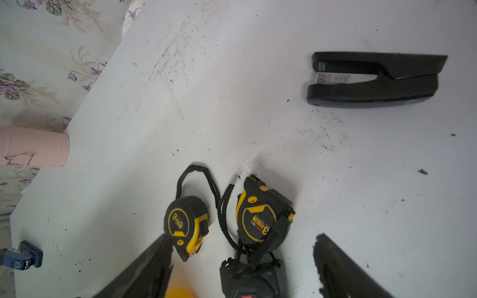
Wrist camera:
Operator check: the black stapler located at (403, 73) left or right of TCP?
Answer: Right
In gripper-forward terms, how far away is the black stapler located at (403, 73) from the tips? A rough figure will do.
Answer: 10 cm
